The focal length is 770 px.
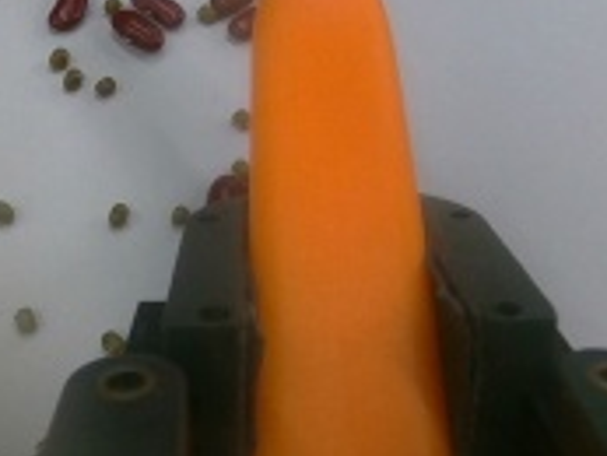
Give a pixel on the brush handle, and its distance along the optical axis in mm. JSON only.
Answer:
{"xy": [335, 324], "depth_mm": 81}

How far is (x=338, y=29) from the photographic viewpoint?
0.087 metres

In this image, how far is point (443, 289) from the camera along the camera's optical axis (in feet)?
0.274

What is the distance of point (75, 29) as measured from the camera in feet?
0.644

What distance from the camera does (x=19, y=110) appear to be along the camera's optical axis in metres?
0.179

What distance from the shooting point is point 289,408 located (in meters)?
0.079

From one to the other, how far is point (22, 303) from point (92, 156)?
4.0 cm

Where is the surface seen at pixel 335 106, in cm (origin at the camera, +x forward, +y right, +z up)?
(8.2, 0.3, 1.3)

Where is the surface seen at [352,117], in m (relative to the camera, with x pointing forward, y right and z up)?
(0.081, 0.005, 0.012)

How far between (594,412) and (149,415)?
1.49 inches

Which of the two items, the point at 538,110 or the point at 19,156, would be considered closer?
the point at 19,156

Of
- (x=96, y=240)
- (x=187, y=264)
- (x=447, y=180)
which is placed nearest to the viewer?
(x=187, y=264)

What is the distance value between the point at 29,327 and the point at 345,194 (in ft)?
0.313

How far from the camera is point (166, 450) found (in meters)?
0.060

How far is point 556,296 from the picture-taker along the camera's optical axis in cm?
17.8

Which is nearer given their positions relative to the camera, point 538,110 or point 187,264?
point 187,264

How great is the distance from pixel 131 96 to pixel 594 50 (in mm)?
136

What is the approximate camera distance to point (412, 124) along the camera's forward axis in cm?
19.9
